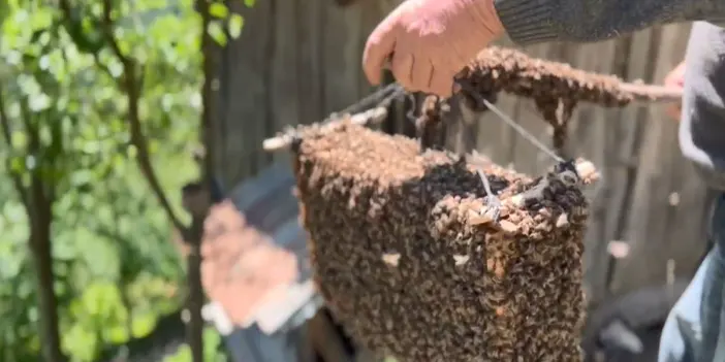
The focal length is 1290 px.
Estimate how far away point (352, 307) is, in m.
1.890
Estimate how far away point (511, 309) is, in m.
1.599
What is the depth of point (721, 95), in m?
1.710
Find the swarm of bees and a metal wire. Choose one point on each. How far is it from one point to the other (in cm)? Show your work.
Swarm of bees: at (542, 79), depth ≈ 183.7 cm
Metal wire: at (510, 122), depth ≈ 169.5 cm
Difference in the image plane ≈ 9.1 cm
Depth difference = 183.7 - 169.5 = 14.2 cm
Distance = √(difference in the image plane² + depth difference²) = √(9.1² + 14.2²) = 16.9 cm
